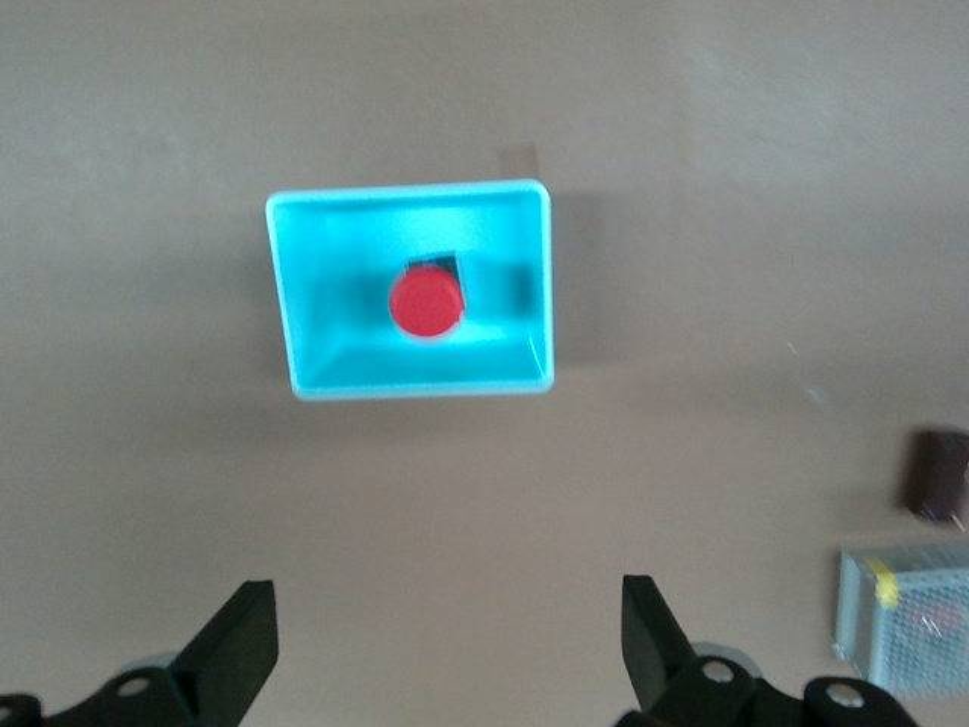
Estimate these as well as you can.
the round red-capped button z-depth (m) = 0.301
Image up/down needed from the tool axis for the round red-capped button = up
fingertip-to-round red-capped button lateral offset (m) = left 0.022
